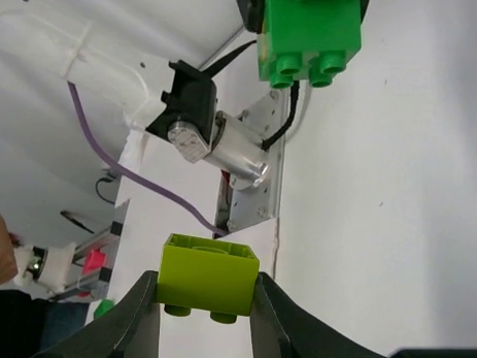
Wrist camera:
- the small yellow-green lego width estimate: 3.1cm
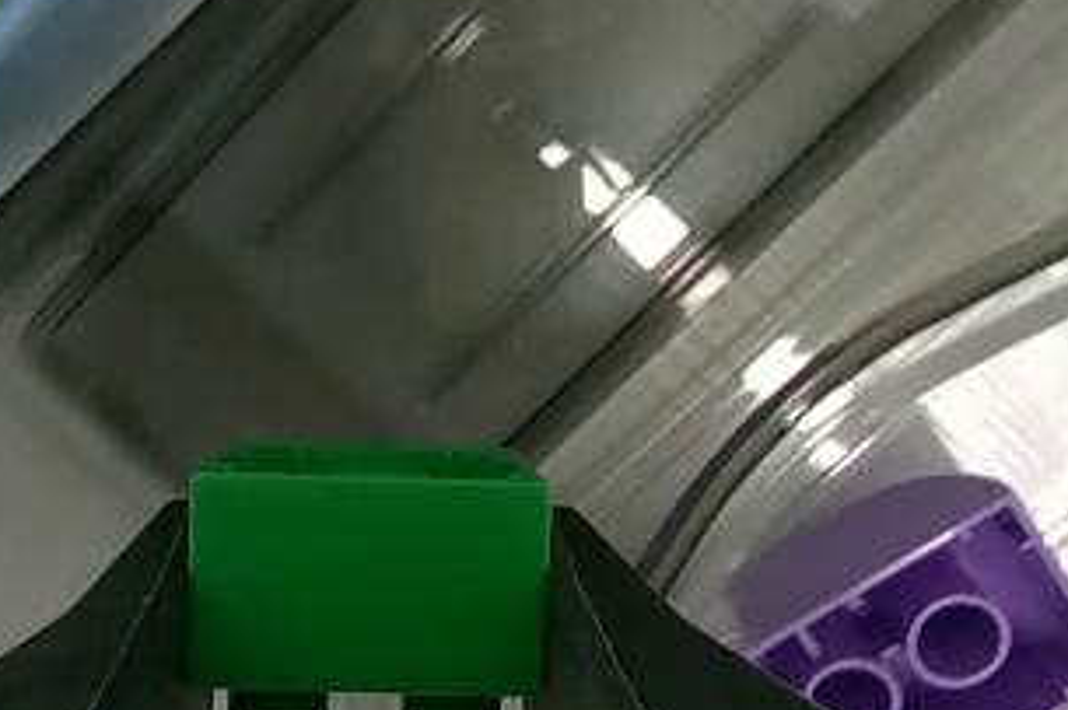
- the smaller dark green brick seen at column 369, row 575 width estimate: 3.1cm
